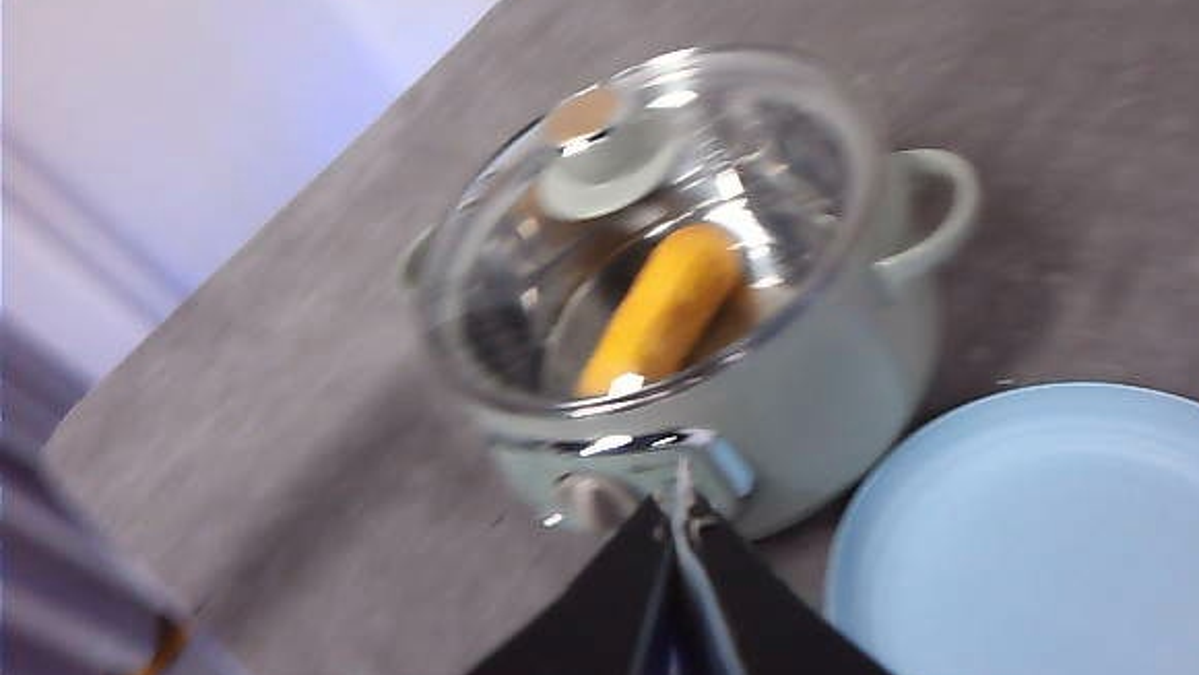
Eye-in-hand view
Side to side, the width of the steamer is about 22.5 cm.
From where the picture was taken, the plate is about 39.1 cm away.
The steamer at (692,318) and the plate at (1074,556) are 20.7 cm apart.
The range from the camera to the steamer is 47.9 cm.
